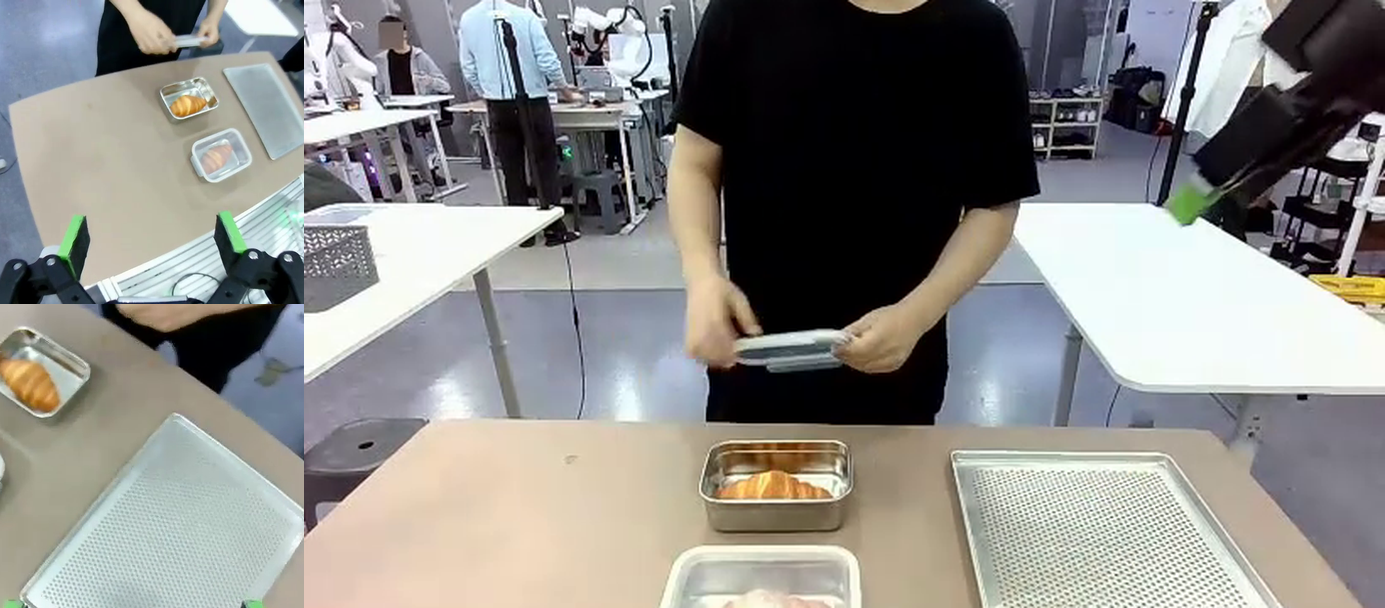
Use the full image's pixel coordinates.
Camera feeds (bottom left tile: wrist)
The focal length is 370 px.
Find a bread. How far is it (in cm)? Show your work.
Location: (30, 382)
Endpoints: (15, 395), (47, 370)
Apparent size = sqrt((47 - 15)^2 + (395 - 370)^2) = 41 px
Real size: about 6.9 cm
Distance = focal length * real size / apparent size = 370 * 6.9 / 41 = 62.3 cm
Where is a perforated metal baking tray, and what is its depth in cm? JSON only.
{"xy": [162, 561], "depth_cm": 57.9}
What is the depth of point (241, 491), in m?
0.604
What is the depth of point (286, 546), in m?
0.585
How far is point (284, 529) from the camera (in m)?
0.592
